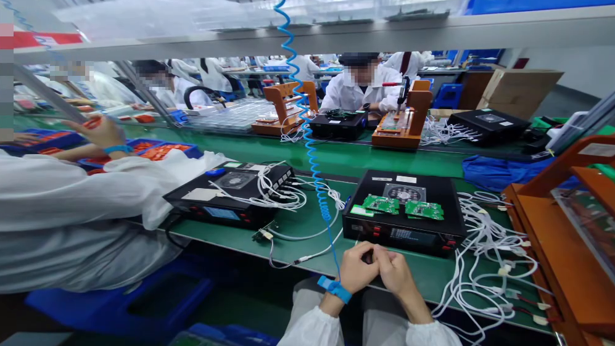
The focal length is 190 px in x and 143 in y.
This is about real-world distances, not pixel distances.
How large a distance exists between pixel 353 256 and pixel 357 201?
0.484 ft

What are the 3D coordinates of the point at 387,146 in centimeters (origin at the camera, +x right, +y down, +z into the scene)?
(36.9, -15.8, 83.1)

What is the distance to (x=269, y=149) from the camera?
1252 mm

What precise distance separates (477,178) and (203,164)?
96.7 cm

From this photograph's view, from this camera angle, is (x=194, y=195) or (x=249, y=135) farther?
(x=249, y=135)

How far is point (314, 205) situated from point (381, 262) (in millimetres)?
312

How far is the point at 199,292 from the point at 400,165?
1.314 metres

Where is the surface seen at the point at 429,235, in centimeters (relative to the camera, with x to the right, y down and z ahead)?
(24.3, 16.5, 33.7)

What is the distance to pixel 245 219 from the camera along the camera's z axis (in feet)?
1.641

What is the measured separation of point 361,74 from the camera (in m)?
0.980

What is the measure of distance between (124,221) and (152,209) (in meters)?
0.192

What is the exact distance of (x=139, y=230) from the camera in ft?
2.584

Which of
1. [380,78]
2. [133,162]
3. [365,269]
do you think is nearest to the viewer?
[365,269]

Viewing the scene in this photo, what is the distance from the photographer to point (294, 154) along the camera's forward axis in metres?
1.238

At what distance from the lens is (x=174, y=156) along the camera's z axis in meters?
0.828

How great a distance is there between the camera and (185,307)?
3.178 feet

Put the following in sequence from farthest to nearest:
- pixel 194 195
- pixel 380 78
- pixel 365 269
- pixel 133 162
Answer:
pixel 380 78 → pixel 133 162 → pixel 194 195 → pixel 365 269

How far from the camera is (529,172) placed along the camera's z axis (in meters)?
0.523

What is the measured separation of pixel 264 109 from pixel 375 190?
1.257 m

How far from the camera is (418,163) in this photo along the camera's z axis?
0.899m

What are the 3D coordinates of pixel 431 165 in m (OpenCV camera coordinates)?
(0.643, -0.056, 0.889)

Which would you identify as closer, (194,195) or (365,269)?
(365,269)

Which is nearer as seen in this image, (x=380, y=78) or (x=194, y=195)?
(x=194, y=195)
